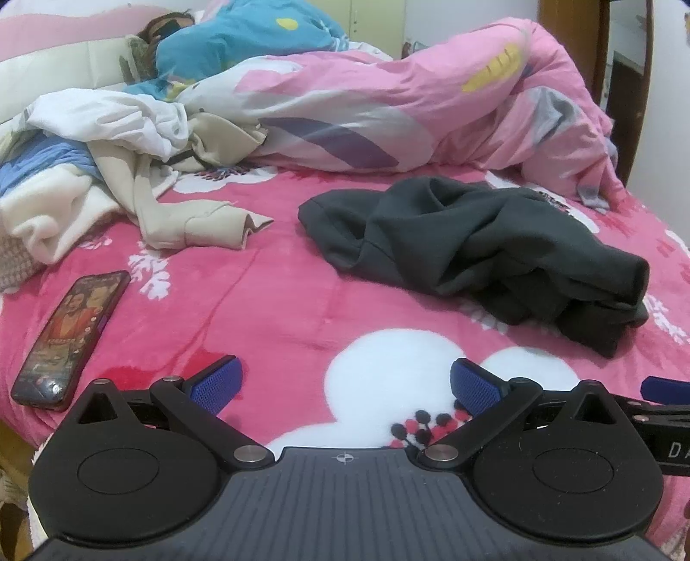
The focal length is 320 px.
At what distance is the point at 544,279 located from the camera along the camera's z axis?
0.691 feet

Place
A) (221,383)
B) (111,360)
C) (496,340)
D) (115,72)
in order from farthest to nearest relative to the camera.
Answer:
(115,72) → (496,340) → (111,360) → (221,383)

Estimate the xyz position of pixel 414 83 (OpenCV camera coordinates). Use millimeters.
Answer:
(98, -294, 402)

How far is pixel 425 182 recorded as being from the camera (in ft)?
0.987

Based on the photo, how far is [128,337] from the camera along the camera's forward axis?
0.194m

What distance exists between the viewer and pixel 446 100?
1.373ft

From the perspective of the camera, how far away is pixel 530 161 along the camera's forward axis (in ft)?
1.746

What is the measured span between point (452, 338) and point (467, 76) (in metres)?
0.430

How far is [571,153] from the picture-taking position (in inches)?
18.98

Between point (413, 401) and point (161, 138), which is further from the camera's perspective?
point (161, 138)

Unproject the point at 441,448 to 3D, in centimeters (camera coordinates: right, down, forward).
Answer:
(2.0, 3.6, 6.2)

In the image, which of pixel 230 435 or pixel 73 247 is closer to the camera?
pixel 230 435

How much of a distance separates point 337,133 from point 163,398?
17.75 inches

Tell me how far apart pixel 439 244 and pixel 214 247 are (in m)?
0.203

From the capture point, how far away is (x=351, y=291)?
0.263 m

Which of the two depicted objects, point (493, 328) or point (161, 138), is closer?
point (493, 328)

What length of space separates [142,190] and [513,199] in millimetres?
438

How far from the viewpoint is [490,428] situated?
6.8cm

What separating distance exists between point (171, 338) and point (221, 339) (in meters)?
0.038

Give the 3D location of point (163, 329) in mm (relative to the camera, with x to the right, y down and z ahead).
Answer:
(-134, 33, 207)

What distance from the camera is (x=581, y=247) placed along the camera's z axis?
7.12 inches

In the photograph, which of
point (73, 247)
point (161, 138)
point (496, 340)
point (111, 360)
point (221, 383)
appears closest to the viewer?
point (221, 383)

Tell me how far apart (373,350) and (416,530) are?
17.1cm
